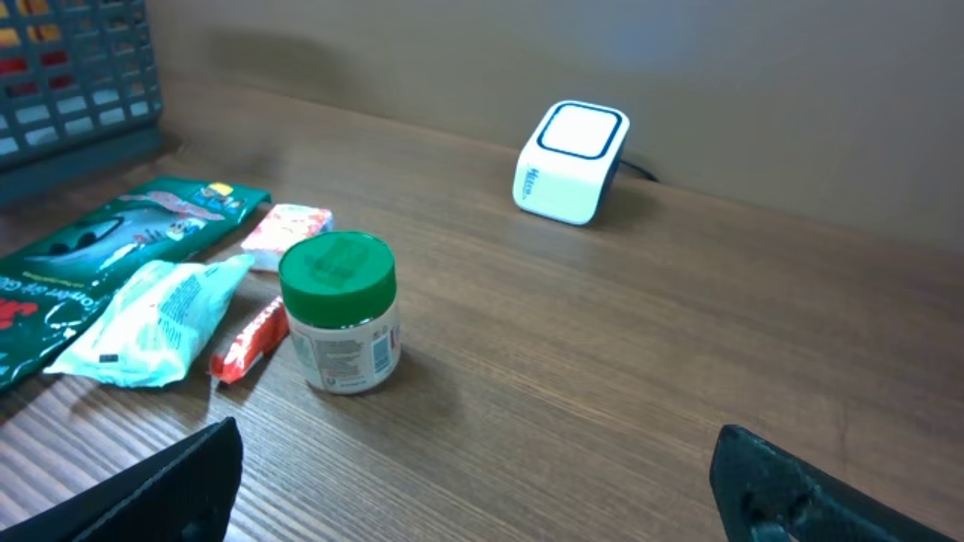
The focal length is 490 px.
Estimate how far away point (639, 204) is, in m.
0.549
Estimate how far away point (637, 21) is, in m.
0.524
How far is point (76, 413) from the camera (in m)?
0.285
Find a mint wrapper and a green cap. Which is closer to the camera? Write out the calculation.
Mint wrapper: pixel (169, 219), depth ≈ 42.7 cm
Green cap: pixel (336, 268), depth ≈ 27.4 cm
Comparison: 27.4 < 42.7
Closer to the camera: green cap
